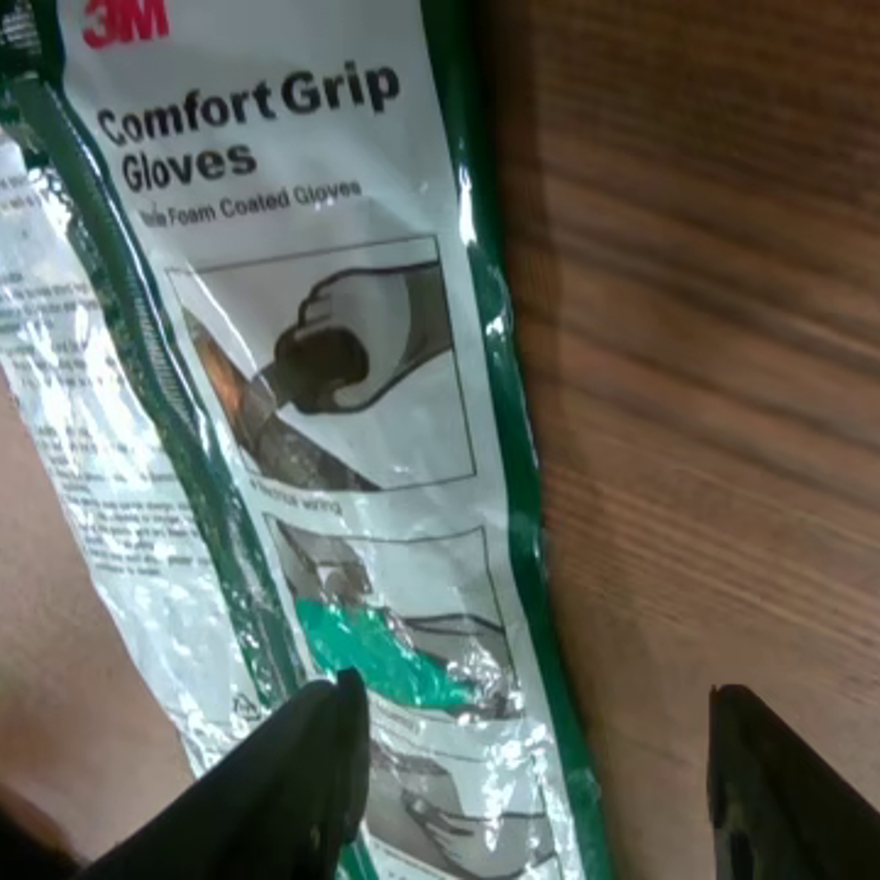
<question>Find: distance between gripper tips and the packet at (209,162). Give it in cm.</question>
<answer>Close to 9.1 centimetres.</answer>
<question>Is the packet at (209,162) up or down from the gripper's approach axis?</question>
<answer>The gripper should go up.</answer>
